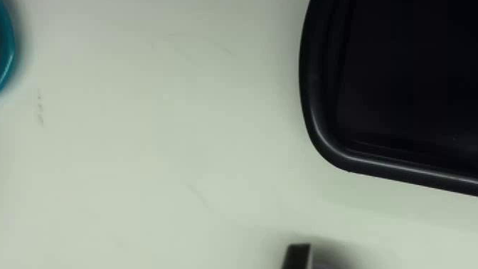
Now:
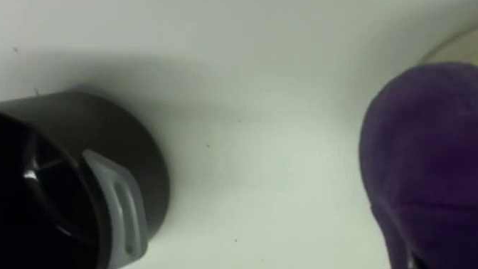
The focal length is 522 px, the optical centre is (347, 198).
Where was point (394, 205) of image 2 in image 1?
moved
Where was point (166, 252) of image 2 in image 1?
out of view
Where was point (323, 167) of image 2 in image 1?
out of view
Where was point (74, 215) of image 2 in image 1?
out of view
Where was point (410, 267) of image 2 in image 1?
on the gripper
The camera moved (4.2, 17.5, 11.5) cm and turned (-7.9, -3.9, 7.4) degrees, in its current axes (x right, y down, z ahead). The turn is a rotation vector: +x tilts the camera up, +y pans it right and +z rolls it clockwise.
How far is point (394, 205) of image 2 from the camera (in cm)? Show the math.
In image 1: it moved, so can't triangulate
Depth ~ 14.1 cm
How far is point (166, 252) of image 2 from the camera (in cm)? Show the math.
In image 1: out of view, so can't triangulate
Depth ~ 35.6 cm
